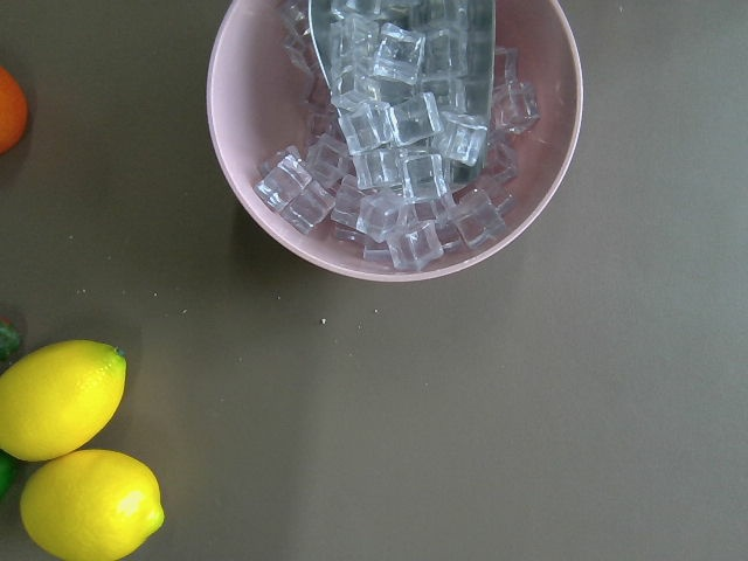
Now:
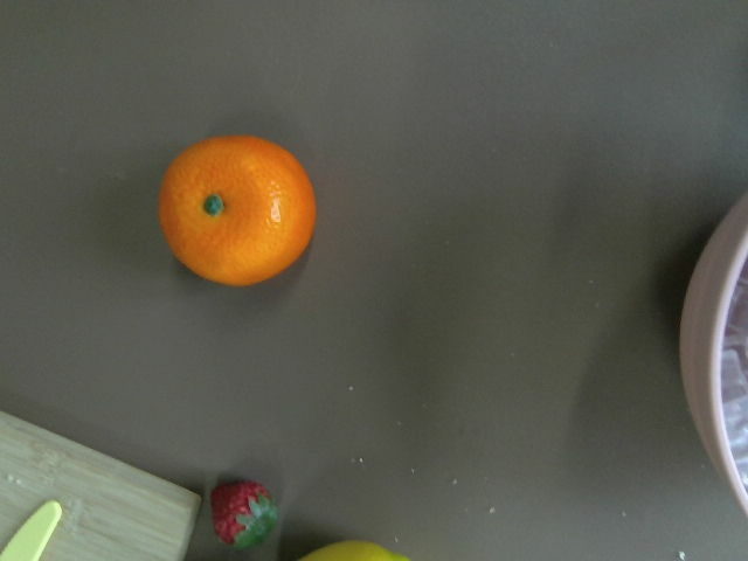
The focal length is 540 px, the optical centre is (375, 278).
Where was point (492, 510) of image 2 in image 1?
[185, 311]
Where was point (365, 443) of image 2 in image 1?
[85, 277]
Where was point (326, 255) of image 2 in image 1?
[43, 140]
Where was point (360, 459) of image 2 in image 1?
[83, 290]
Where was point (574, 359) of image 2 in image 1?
[228, 190]
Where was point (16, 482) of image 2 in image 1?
out of view
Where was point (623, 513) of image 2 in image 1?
[278, 298]
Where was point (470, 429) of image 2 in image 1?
[162, 253]
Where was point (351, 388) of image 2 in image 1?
[71, 237]
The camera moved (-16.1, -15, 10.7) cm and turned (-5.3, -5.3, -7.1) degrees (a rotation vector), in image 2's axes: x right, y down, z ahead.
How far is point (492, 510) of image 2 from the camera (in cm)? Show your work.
Match in image 1: (185, 311)
Lens distortion: small
With the camera's turn undone = (185, 311) rotated by (5.3, 5.3, 7.1) degrees = (240, 241)
Parallax in y = 241 − 510 = -269 px
Pixels from centre = 241 − 278 = -37 px
Depth = (focal length × move down − pixels from centre × move ahead) / parallax = (540 × (-15) − (-37) × 10.7) / (-269) = (-8100 − (-395.9)) / (-269) = -7704.1 / (-269) = 28.6 cm
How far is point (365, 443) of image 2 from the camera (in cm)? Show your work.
Match in image 1: (85, 277)
Lens distortion: small
With the camera's turn undone = (85, 277) rotated by (5.3, 5.3, 7.1) degrees = (150, 197)
Parallax in y = 197 − 443 = -246 px
Pixels from centre = 197 − 278 = -81 px
Depth = (focal length × move down − pixels from centre × move ahead) / parallax = (540 × (-15) − (-81) × 10.7) / (-246) = (-8100 − (-866.7)) / (-246) = -7233.3 / (-246) = 29.4 cm
